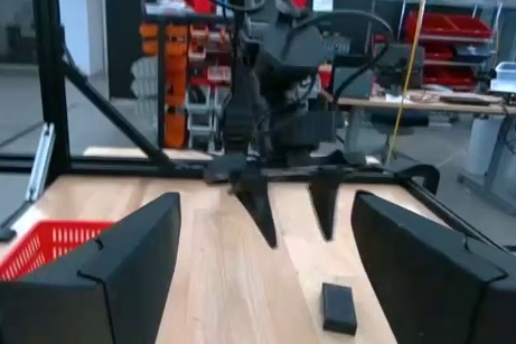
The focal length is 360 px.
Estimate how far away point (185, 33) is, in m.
2.461
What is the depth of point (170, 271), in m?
0.094
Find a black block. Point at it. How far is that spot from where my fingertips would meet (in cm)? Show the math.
Where the fingertips would meet: pixel (265, 206), depth ≈ 10.9 cm
Black block: pixel (336, 297), depth ≈ 41.6 cm
Ahead = object depth - fingertip depth = 41.6 - 10.9 = 30.7 cm
Right of the fingertips ≈ 11.2 cm
Down from the fingertips ≈ 15.8 cm
Distance = sqrt(ahead^2 + right^2 + down^2) = sqrt(30.7^2 + 11.2^2 + 15.8^2) = 36.3 cm
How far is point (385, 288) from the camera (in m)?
0.087
